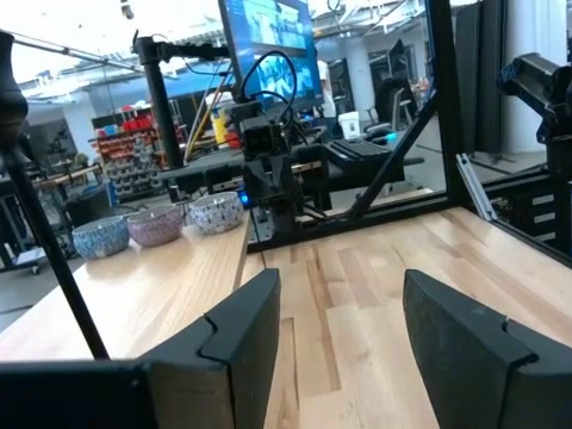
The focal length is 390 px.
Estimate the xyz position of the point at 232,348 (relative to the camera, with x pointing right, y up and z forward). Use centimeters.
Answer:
(-0.9, -2.2, 6.4)

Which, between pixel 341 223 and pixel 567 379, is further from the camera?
pixel 341 223

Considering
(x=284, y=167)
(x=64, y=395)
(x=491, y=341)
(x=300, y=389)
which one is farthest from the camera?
(x=284, y=167)

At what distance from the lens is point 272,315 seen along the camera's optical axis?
3.57 inches

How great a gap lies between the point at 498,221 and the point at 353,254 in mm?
257

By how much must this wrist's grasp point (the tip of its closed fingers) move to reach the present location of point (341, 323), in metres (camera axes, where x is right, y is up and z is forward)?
(0.053, -0.116, 0.369)

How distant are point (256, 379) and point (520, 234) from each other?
24.56 inches

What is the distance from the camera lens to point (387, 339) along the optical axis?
425mm

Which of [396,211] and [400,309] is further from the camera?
[396,211]

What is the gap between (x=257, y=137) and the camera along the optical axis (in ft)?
1.95

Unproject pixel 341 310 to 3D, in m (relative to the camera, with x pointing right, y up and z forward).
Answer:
(0.074, -0.126, 0.504)

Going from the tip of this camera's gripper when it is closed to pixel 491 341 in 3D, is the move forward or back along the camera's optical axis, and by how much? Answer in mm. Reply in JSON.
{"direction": "back", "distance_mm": 45}

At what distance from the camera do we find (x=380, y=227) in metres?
0.75

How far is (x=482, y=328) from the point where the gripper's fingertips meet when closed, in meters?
0.04

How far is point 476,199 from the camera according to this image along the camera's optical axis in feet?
2.24

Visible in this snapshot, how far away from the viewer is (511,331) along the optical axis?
0.07m

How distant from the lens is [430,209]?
76.1 cm

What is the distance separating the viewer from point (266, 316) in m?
0.08

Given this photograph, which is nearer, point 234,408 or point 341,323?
point 234,408

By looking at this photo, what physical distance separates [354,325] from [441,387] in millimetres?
400

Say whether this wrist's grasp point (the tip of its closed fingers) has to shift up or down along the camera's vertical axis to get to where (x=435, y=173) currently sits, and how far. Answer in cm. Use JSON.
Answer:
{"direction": "up", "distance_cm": 10.5}

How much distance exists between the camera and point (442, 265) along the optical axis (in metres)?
0.55

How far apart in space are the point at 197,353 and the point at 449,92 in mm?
763

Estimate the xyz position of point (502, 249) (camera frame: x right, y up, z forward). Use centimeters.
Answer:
(31.9, -5.2, 54.7)

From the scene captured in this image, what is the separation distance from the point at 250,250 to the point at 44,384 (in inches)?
28.68

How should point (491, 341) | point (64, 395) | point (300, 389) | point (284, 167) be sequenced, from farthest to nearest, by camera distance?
1. point (284, 167)
2. point (300, 389)
3. point (491, 341)
4. point (64, 395)

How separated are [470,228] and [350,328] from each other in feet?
1.04
